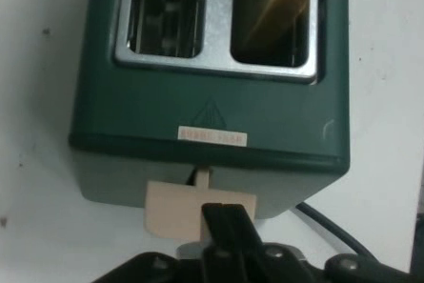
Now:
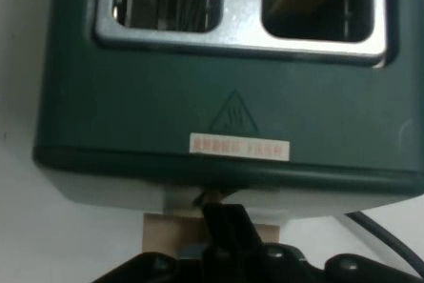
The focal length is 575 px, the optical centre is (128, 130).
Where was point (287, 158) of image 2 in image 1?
[245, 145]
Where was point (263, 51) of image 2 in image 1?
[230, 72]
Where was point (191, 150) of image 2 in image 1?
[179, 137]
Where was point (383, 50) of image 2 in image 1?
[314, 72]
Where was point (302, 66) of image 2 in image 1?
[258, 82]
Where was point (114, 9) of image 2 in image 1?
[128, 41]
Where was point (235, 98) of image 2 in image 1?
[211, 103]
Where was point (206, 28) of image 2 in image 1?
[192, 55]
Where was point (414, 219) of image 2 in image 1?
[369, 224]
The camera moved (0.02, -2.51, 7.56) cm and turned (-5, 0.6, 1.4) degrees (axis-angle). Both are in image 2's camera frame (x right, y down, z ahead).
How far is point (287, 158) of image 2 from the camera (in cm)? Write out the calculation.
Same point in image 1: (245, 145)
Lens distortion: small
Without the rotation = (245, 145) rotated by (5, -0.6, -1.4) degrees = (239, 92)
Shift in y = 92 - 158 = -66 px
Pixels from centre = 92 - 130 = -38 px
Depth = (focal length * move down - pixels from centre * move ahead) / shift = (575 * (-2.51) - (-38) * 7.56) / (-66) = (-1443.25 - (-287.28)) / (-66) = -1155.97 / (-66) = 17.5 cm
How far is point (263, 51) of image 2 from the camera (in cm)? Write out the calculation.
Same point in image 1: (230, 72)
Lens distortion: small
Without the rotation = (230, 72) rotated by (5, -0.6, -1.4) degrees = (223, 18)
Shift in x = 223 - 263 = -40 px
Pixels from centre = 223 - 128 = 95 px
Depth = (focal length * move right - pixels from centre * move ahead) / shift = (575 * 0.02 - 95 * 7.56) / (-40) = (11.5 - 718.2) / (-40) = -706.7 / (-40) = 17.7 cm
